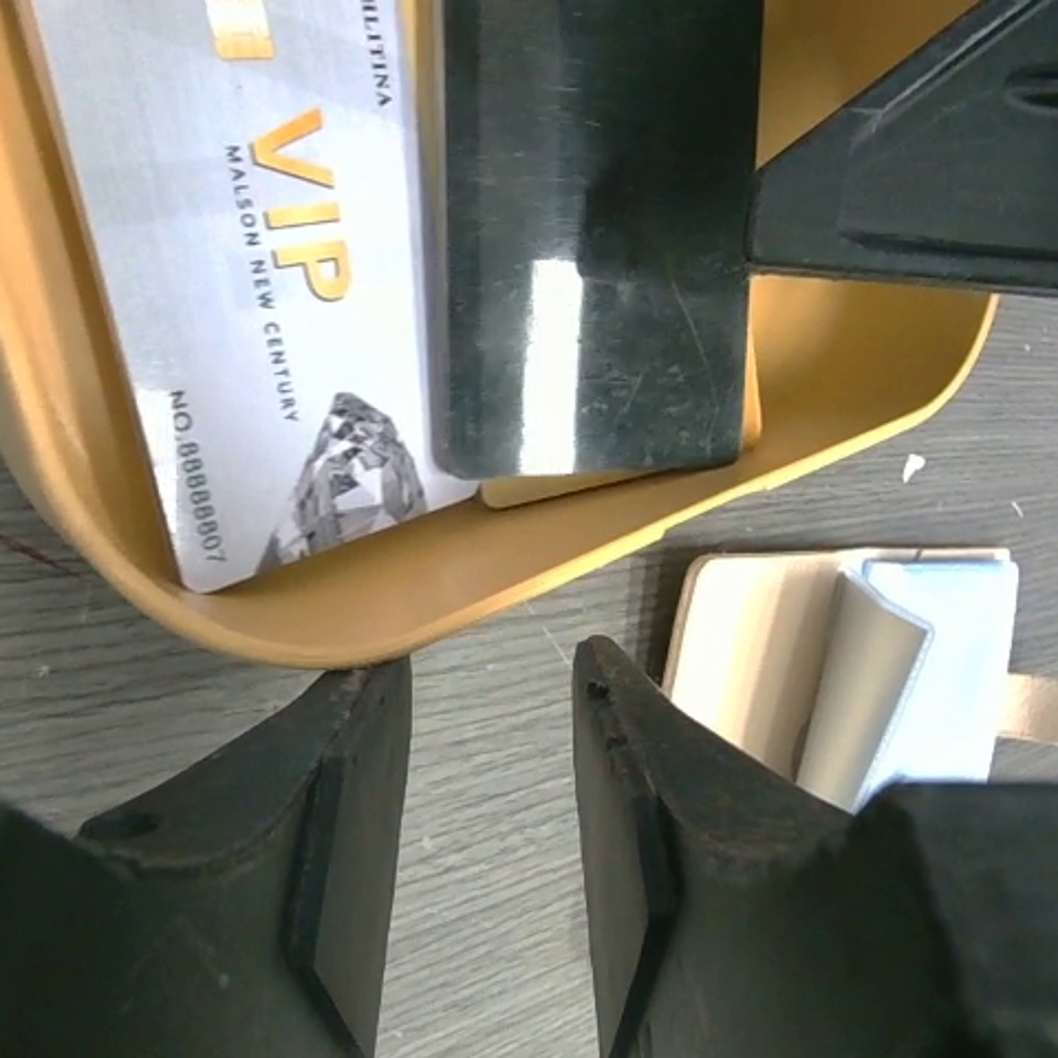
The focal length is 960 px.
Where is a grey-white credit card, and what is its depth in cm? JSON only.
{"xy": [232, 111], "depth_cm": 12.6}
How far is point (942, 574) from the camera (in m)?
0.26
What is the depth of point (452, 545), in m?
0.15
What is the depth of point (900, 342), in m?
0.17
